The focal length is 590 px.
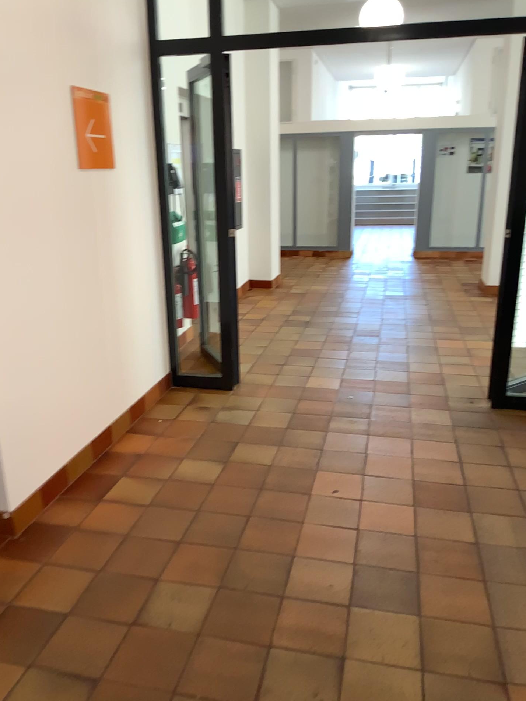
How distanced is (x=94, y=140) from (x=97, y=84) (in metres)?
0.31

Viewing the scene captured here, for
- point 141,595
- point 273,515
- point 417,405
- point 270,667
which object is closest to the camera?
point 270,667

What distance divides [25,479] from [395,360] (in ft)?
10.3

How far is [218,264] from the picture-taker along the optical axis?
410 cm

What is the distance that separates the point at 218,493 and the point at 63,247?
1.48 metres

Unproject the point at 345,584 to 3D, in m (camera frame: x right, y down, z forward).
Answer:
(0.32, 0.92, 2.31)

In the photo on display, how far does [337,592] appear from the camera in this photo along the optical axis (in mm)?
2268

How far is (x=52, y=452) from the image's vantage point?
2972 millimetres

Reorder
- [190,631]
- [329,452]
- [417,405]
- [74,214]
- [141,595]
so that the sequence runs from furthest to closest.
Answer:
[417,405], [329,452], [74,214], [141,595], [190,631]

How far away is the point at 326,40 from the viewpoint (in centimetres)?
353

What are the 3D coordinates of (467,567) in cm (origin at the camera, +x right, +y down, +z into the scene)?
(82, 88, 238)

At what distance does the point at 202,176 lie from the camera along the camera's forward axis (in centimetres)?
475

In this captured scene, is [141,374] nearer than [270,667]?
No

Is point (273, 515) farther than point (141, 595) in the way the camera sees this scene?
Yes

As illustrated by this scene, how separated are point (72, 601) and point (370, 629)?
1117 millimetres

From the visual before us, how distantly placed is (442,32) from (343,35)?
1.89 ft

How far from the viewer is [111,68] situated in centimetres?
335

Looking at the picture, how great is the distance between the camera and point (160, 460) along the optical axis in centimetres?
334

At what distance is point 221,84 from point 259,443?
2.34m

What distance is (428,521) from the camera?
2714mm

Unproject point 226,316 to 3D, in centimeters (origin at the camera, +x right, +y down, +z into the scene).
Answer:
(-26, -24, 425)

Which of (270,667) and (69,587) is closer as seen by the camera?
(270,667)

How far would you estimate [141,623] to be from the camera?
6.99 ft
